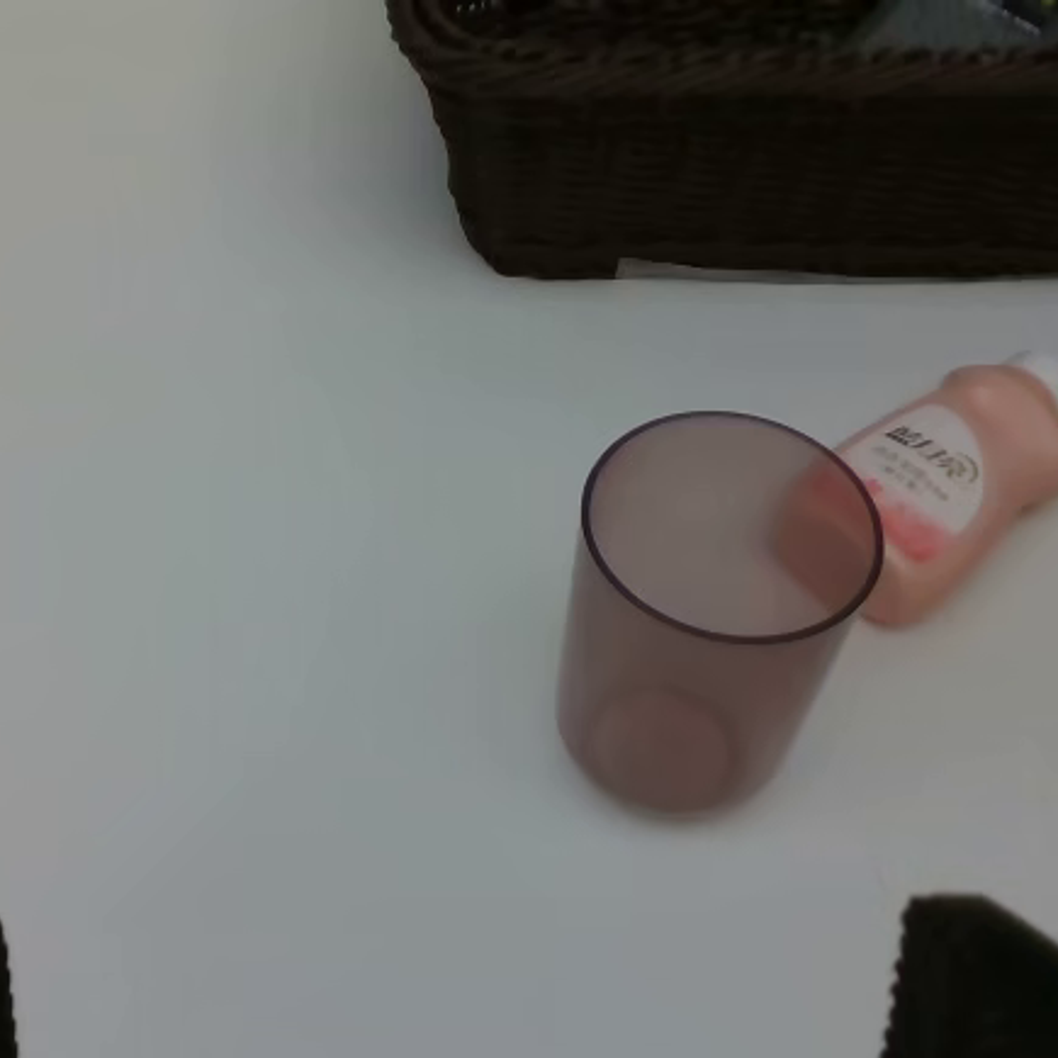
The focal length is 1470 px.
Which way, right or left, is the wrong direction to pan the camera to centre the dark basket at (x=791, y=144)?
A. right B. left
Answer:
B. left
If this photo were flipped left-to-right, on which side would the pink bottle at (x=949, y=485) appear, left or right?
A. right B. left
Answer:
B. left
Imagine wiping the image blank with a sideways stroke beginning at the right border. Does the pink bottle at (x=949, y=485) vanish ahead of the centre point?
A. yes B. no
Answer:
A. yes
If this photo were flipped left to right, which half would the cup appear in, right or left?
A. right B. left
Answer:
B. left
